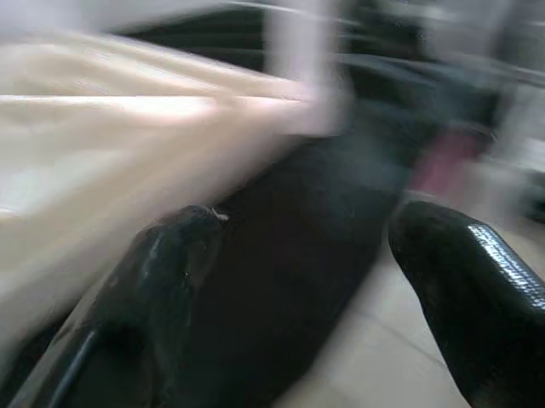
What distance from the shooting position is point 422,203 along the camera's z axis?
3.55 inches

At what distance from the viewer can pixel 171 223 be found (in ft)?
0.258

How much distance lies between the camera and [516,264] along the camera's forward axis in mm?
63

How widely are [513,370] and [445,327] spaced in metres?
0.016

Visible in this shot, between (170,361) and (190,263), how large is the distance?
20mm

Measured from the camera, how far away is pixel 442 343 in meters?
0.074

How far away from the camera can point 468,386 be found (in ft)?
0.217

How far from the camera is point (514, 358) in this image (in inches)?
2.22

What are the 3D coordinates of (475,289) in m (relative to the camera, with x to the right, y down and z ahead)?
(0.037, 0.016, 0.063)

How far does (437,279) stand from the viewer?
0.075 metres

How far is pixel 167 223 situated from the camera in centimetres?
7.8

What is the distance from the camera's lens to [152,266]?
64 millimetres

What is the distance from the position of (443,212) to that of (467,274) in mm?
20

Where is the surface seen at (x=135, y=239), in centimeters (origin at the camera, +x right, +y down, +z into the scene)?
(-3.0, 0.8, 7.4)

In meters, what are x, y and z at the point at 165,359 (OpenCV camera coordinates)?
(-0.021, 0.030, 0.065)
